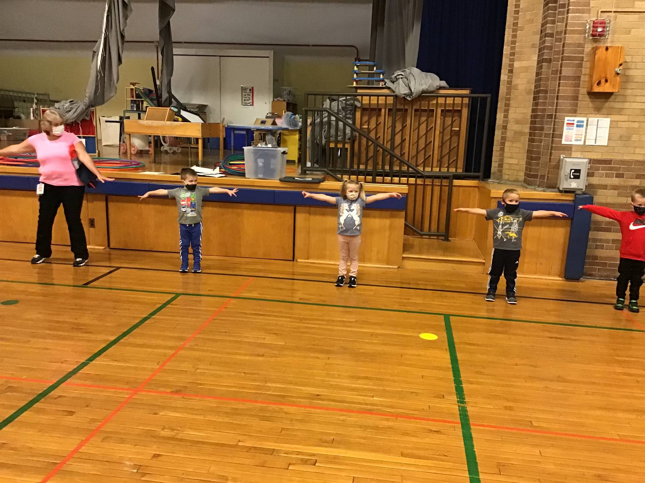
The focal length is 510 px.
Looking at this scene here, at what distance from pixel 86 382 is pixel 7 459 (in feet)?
2.37

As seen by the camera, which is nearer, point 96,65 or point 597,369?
point 597,369

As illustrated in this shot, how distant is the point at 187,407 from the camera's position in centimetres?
282

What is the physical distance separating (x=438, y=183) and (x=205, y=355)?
13.8 ft

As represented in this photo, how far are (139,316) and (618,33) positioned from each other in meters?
5.25

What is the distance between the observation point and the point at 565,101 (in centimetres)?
526

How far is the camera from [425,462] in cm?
242

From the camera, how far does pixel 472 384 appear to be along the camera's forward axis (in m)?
3.20

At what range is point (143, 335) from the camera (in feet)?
12.3

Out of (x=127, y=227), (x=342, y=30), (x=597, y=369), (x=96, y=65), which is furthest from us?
(x=342, y=30)

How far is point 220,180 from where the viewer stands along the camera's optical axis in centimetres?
571

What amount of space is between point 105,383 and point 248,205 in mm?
3009

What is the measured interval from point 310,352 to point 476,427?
1.26 m

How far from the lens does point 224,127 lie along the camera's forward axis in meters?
9.36

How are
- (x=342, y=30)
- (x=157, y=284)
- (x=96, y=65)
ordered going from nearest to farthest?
(x=157, y=284) → (x=96, y=65) → (x=342, y=30)

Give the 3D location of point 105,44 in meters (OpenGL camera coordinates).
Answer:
(-2.98, 2.72, -7.02)

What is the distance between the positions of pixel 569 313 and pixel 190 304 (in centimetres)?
334

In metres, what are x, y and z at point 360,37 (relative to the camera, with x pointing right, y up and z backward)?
(0.88, 4.74, -11.81)

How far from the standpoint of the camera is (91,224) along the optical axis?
5.98m

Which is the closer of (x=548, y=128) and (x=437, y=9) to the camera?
(x=548, y=128)

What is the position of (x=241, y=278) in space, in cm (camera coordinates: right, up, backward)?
(-83, -37, -517)

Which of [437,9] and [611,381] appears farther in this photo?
[437,9]

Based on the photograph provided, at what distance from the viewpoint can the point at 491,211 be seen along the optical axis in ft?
15.5
